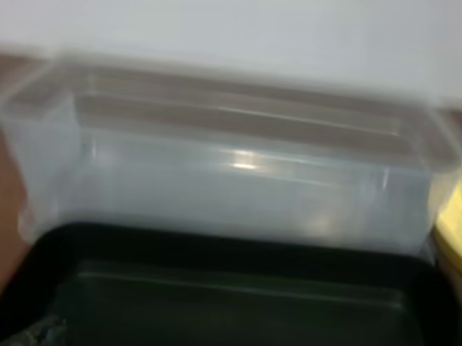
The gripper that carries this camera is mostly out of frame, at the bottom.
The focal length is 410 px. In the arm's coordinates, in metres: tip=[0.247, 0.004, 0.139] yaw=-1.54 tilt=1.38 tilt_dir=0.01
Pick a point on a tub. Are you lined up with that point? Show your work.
Tub: at (233, 162)
Where the gripper would land if lowered straight down: below the picture
Gap right in the picture ≈ -0.009 m
Gap up in the picture ≈ 0.162 m
Picture right, in the arm's axes = (cos(yaw), sin(yaw)) = (cos(-1.54), sin(-1.54)) = (0.031, -1.000)
Picture up, in the arm's axes = (-sin(yaw), cos(yaw)) = (1.000, 0.031)
Move = gap right * picture right + gap up * picture up = -0.009 * (0.031, -1.000) + 0.162 * (1.000, 0.031) = (0.162, 0.014) m
Target = tip + move = (0.247, 0.004) + (0.162, 0.014) = (0.409, 0.018) m
Length of the move = sqrt(0.162^2 + 0.014^2) = 0.163 m
Lined up (within 0.02 m)? 0.163 >= 0.02, so no
